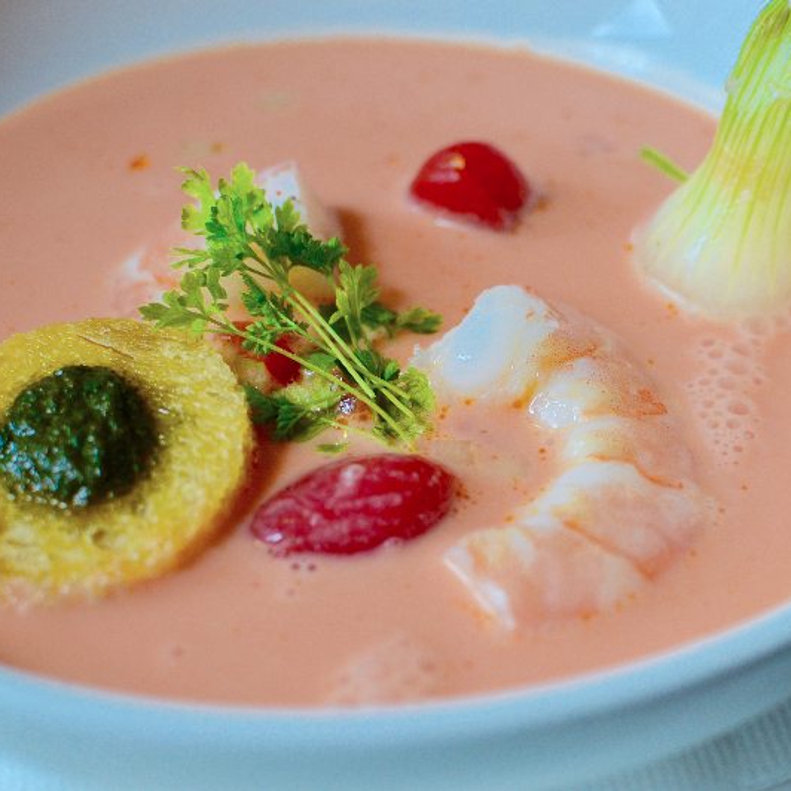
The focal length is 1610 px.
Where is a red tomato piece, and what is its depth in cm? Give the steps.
Position in the image: (356, 506)
Edge pixels: (250, 530), (455, 483)
Apparent size = √((455 - 250)² + (530 - 483)²) = 210 px
Actual size ≈ 3.2 cm
Depth = focal length · actual size / apparent size = 1610 · 3.2 / 210 = 24.5 cm
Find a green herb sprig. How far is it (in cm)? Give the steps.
Position in the image: (290, 312)
Edge pixels: (180, 170), (415, 437)
Apparent size = √((415 - 180)² + (437 - 170)²) = 356 px
Actual size ≈ 5.9 cm
Depth = focal length · actual size / apparent size = 1610 · 5.9 / 356 = 26.7 cm
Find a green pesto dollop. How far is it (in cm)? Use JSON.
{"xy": [75, 439], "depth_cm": 23.5}
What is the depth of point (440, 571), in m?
0.241
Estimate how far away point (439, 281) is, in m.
0.300
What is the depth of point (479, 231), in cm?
31.3
